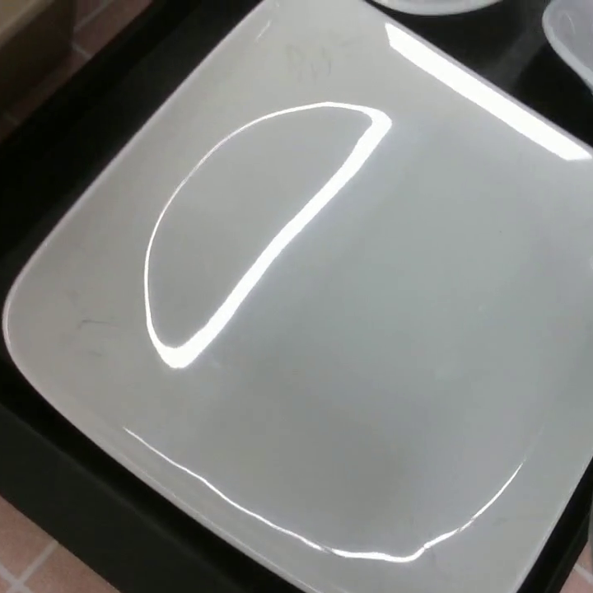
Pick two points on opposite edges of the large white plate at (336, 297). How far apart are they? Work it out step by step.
Actual size ≈ 24.2 cm
Edge pixels: (207, 525), (491, 86)
Apparent size = √((491 - 207)² + (525 - 86)²) = 523 px
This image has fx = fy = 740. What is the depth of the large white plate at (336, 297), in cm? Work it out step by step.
Depth = focal length · actual size / apparent size = 740 · 24.2 / 523 = 34.2 cm
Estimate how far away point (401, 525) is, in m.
0.304
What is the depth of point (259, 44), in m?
0.356
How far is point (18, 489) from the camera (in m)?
0.270
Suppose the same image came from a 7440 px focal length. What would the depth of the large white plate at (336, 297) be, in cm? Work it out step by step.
Depth = focal length · actual size / apparent size = 7440 · 24.2 / 523 = 344.3 cm
